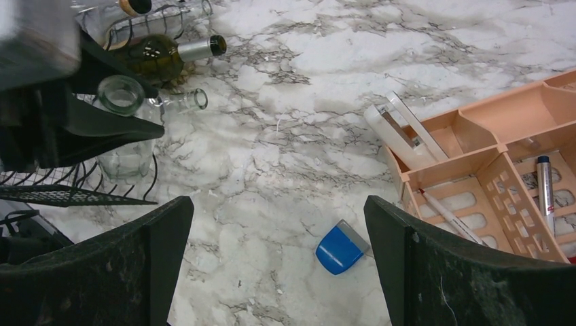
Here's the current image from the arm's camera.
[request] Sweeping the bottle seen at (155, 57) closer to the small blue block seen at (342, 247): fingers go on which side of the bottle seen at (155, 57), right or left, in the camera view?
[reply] left
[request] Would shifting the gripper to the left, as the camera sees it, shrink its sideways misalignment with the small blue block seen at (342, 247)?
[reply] no
